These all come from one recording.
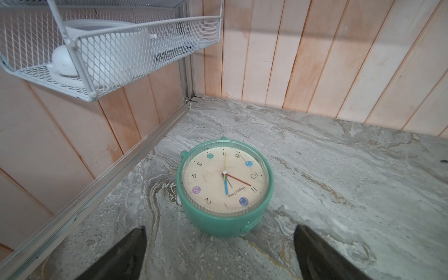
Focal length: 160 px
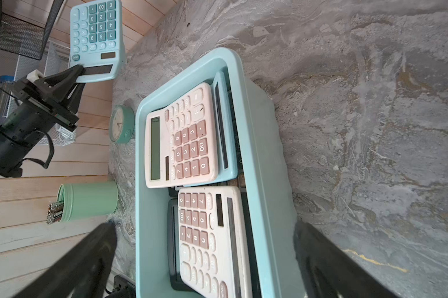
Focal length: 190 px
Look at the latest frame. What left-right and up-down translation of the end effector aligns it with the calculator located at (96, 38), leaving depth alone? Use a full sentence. Along its own axes, the gripper should go toward the calculator located at (96, 38) by 20.7 cm to the left and 5.7 cm up.
